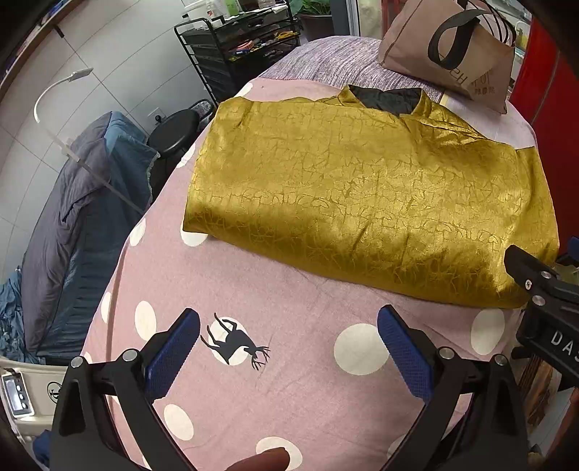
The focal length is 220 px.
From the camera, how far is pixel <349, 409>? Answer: about 23.7 centimetres
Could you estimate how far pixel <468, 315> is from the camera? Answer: about 23.8 centimetres
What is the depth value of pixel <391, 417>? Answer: about 21.5 centimetres
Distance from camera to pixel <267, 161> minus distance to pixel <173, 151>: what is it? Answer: about -60.7 centimetres
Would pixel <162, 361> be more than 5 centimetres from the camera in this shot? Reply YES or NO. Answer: YES
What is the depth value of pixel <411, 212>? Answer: about 20.9 centimetres
